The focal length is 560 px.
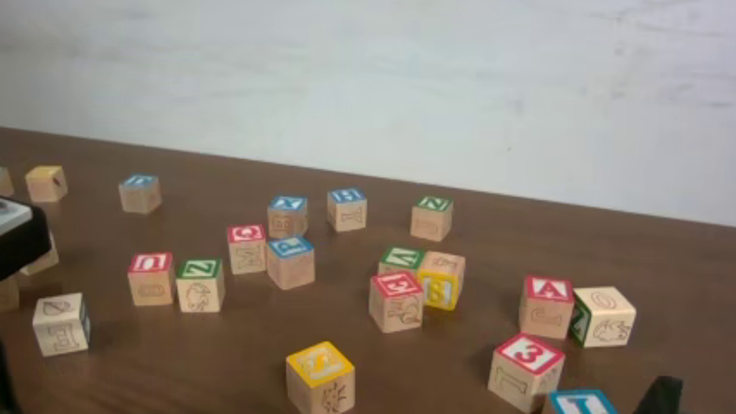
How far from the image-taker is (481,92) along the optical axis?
0.59 meters

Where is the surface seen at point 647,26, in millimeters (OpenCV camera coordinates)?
(242, -157, 529)

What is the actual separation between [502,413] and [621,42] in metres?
0.37

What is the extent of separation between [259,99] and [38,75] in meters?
0.36

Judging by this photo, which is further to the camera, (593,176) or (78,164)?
(78,164)

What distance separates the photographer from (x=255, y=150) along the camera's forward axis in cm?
70.3

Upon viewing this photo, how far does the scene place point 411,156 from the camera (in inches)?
25.33

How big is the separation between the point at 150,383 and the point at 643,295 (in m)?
0.38

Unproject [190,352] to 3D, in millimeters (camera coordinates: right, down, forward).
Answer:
(-123, 101, 371)

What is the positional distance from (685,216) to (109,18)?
692 mm

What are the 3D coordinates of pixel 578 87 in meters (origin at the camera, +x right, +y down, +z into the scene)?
(0.198, -0.113, 0.564)

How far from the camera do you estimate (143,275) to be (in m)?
0.41

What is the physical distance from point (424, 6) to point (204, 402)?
43.2 centimetres

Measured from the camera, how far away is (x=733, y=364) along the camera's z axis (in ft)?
1.27

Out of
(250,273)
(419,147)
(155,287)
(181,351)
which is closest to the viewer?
(181,351)

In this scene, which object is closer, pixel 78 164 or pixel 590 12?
pixel 590 12

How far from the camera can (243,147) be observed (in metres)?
0.71

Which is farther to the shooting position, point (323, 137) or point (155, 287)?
point (323, 137)

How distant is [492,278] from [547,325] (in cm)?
7.9

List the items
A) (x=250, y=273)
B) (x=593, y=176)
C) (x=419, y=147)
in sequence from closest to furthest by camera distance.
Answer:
(x=250, y=273) < (x=593, y=176) < (x=419, y=147)

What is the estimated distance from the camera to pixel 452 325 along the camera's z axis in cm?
41.4

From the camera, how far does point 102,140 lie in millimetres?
774

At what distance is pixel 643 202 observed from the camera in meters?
0.59
